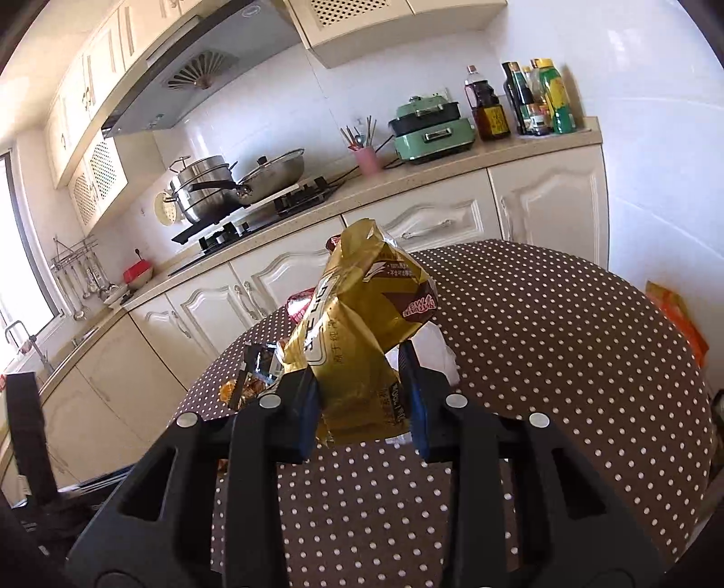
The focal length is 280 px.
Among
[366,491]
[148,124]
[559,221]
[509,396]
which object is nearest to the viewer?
[366,491]

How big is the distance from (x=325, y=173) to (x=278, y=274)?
0.61m

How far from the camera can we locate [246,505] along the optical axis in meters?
0.04

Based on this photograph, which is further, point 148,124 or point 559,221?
point 148,124

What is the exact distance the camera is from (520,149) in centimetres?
59.1

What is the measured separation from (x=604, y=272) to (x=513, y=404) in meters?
0.19

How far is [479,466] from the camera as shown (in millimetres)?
50

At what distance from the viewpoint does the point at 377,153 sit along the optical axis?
1.12m

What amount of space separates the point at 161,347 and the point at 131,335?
178 mm

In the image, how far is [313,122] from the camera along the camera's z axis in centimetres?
111.3

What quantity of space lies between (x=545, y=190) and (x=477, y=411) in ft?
2.58

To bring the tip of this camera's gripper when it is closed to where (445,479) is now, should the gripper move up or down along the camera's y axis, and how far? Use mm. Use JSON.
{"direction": "down", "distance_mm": 88}

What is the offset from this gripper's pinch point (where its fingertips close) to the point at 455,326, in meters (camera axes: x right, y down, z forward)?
(0.089, 0.010, 0.133)

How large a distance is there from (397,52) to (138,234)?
76.78 inches

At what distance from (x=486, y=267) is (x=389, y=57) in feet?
3.75

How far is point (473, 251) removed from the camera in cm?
37.3

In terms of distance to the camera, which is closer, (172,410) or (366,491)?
(366,491)

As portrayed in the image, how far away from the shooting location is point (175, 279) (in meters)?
0.90

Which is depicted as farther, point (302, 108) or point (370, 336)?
point (302, 108)

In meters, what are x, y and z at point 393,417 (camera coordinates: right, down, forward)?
(0.012, 0.054, 0.100)

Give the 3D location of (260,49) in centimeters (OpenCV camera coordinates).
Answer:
(-46.0, -102.0, 86.6)

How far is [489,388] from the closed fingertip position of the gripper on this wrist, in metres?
0.12

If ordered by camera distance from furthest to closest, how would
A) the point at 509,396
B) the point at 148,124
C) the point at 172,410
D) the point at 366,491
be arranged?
the point at 172,410 → the point at 148,124 → the point at 509,396 → the point at 366,491

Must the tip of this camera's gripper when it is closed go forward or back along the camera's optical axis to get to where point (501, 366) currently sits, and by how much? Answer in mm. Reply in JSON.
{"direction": "forward", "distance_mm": 67}

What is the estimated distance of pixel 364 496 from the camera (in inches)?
5.61

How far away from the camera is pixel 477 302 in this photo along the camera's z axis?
277 millimetres

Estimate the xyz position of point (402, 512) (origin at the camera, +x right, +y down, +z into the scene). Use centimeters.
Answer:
(2.4, 14.2, 12.4)
